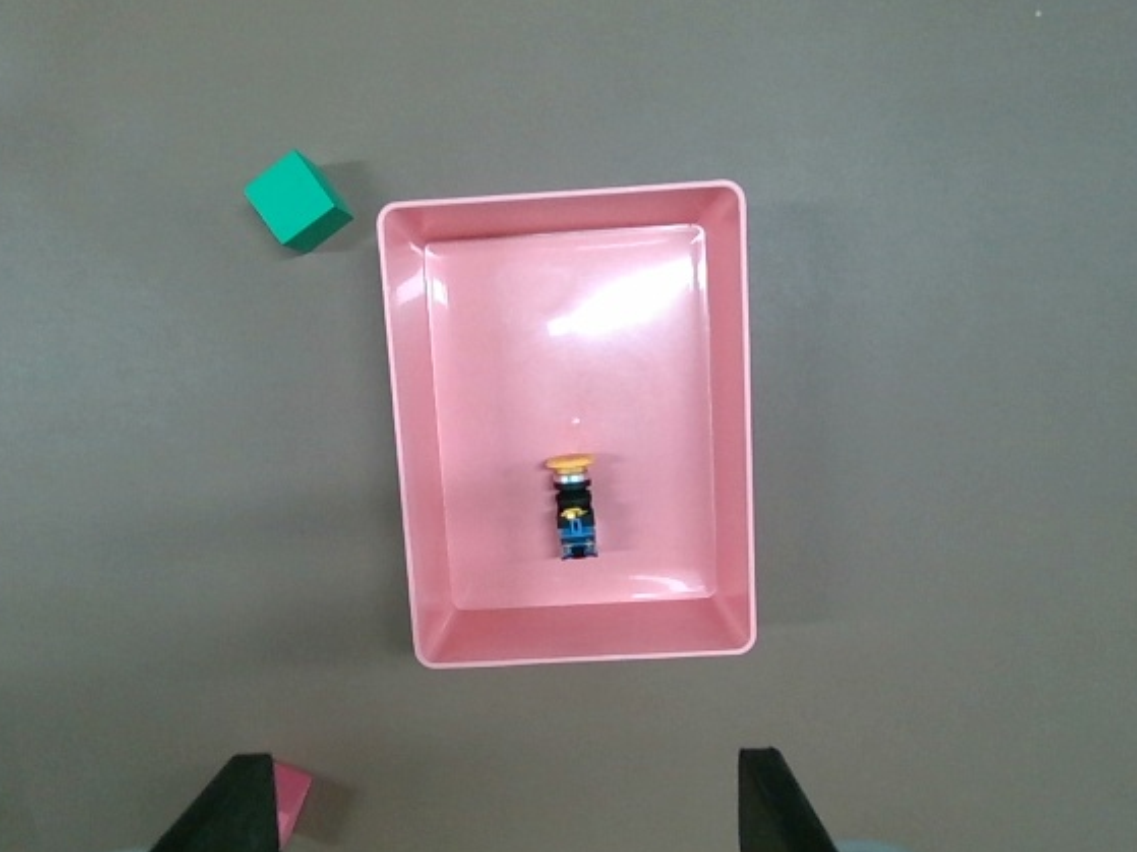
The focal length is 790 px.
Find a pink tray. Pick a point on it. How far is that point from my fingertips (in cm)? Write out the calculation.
Where the fingertips would meet: pixel (508, 761), depth ≈ 16.4 cm
Pink tray: pixel (576, 320), depth ≈ 61.6 cm
Forward = object depth - fingertip depth = 61.6 - 16.4 = 45.2 cm
Right of the fingertips ≈ 2.4 cm
Down from the fingertips ≈ -18.1 cm
Straight-line distance = √(forward² + right² + down²) = √(45.2² + 2.4² + (-18.1)²) = 48.7 cm
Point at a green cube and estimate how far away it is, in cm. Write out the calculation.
Position in the image: (291, 196)
Edges: (267, 226), (325, 182)
Size in the image = √((325 - 267)² + (226 - 182)²) = 73 px
Actual size ≈ 5.3 cm
Distance from the camera = focal length × actual size / size in the image = 790 × 5.3 / 73 = 57.4 cm
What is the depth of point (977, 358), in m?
0.61
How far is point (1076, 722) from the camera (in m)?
0.65
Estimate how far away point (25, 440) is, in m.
0.64
